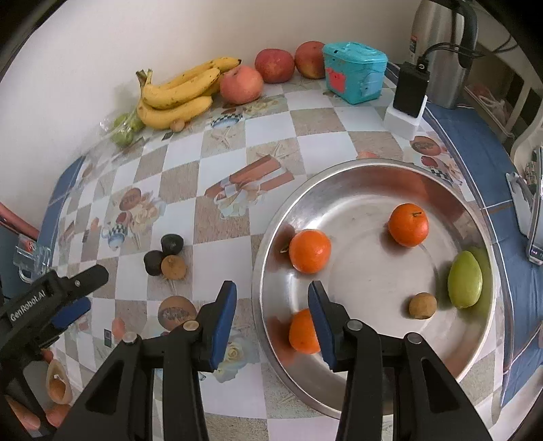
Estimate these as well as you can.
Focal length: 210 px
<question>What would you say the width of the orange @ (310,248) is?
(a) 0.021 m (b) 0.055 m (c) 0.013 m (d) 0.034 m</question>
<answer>d</answer>
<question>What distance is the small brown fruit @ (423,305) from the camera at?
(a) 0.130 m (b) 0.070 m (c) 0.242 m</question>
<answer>a</answer>
